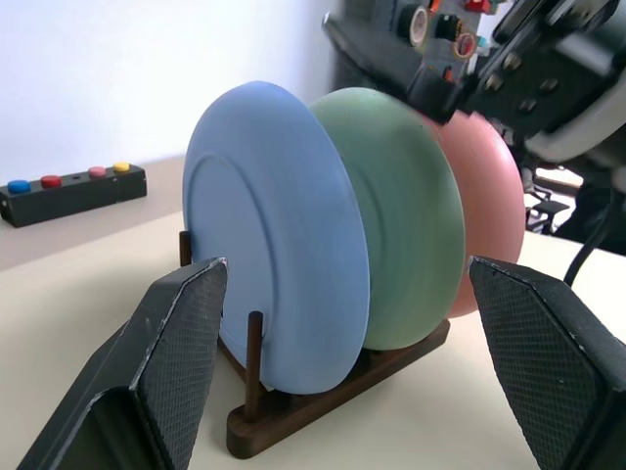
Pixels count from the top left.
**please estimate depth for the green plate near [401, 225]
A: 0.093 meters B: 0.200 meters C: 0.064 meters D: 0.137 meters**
B

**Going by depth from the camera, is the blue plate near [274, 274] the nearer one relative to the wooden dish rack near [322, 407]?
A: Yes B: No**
A

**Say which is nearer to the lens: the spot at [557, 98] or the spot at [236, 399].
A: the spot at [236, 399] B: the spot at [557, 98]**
B

